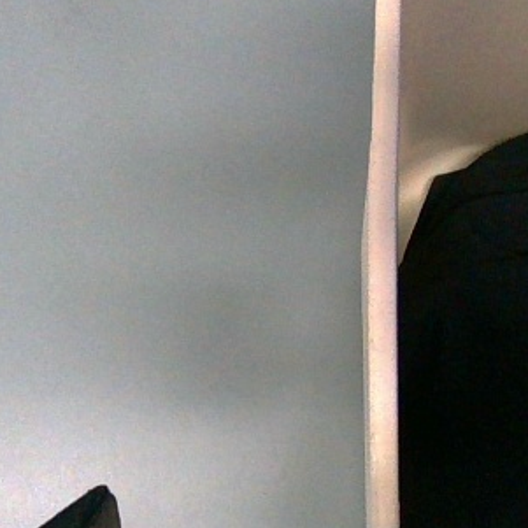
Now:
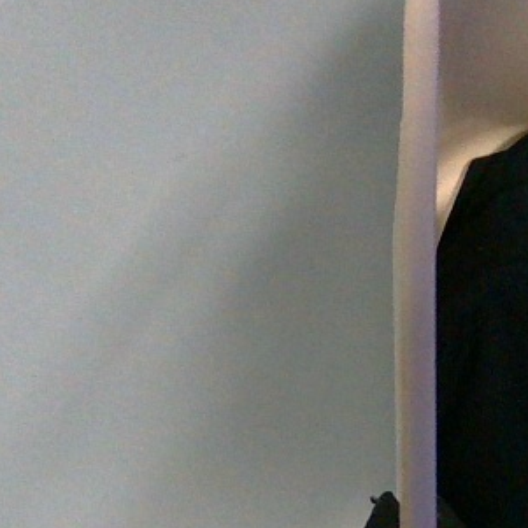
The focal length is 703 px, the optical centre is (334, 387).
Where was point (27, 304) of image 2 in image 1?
out of view
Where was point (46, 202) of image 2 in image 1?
out of view
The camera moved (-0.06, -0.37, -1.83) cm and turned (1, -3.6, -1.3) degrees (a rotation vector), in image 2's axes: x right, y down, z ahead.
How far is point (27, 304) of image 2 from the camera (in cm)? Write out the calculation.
In image 1: out of view, so can't triangulate
Depth: about 33.1 cm
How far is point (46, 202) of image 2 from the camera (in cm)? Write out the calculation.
In image 1: out of view, so can't triangulate
Depth: about 33.2 cm
